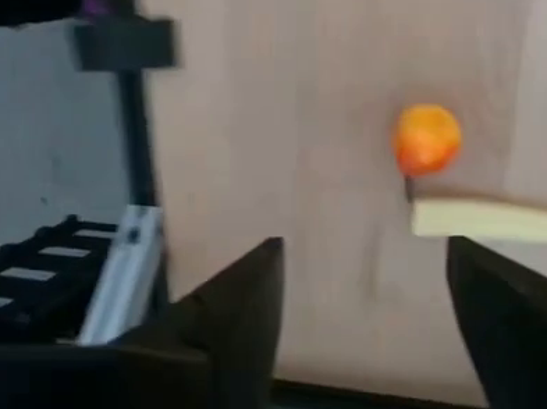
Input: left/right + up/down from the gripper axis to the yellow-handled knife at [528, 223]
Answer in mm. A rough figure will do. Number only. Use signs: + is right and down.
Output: +88, +39
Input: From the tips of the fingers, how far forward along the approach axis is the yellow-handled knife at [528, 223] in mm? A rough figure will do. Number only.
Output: 97
